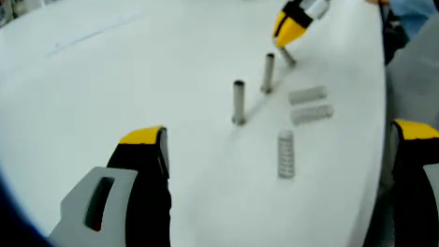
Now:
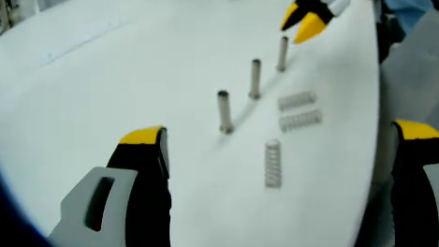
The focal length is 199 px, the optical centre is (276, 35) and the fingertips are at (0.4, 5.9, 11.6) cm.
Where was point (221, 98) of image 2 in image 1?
[237, 88]
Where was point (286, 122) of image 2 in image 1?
[298, 115]
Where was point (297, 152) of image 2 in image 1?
[309, 145]
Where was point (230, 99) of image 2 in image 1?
[246, 89]
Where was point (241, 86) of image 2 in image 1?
[253, 81]
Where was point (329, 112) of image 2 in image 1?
[339, 108]
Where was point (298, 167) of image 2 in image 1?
[310, 159]
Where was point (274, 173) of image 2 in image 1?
[287, 164]
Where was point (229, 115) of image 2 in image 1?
[243, 106]
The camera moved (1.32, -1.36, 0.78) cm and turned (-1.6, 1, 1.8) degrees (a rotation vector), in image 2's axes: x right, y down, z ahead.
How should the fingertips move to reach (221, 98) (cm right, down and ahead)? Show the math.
Match in image 1: (237, 88)
Lens distortion: too large to triangulate
Depth by eye: about 17.8 cm
Right of the camera: about -5.2 cm
Down from the camera: about 6.1 cm
Offset = (right, down, depth) - fingertips = (-5.2, 6.1, 17.8) - (0.4, 5.9, 11.6) = (-5.6, 0.2, 6.2) cm
Between the fingers? no
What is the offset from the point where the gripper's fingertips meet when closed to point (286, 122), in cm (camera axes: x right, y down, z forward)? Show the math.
Match in image 1: (298, 115)
Lens distortion: small
With the camera's turn undone = (298, 115) rotated by (1.6, -1, -1.8) degrees = (297, 108)
Disparity in y = 108 - 122 = -14 px
Pixels from centre = 108 - 35 = 73 px
Depth = (focal length * move down - pixels from centre * move ahead) / disparity = (199 * (-1.36) - 73 * 0.78) / (-14) = (-270.64 - 56.94) / (-14) = -327.58 / (-14) = 23.4 cm
Right of the camera: about 1.4 cm
Down from the camera: about 11.0 cm
Offset = (right, down, depth) - fingertips = (1.4, 11.0, 23.4) - (0.4, 5.9, 11.6) = (1.0, 5.1, 11.8) cm
Between the fingers? no
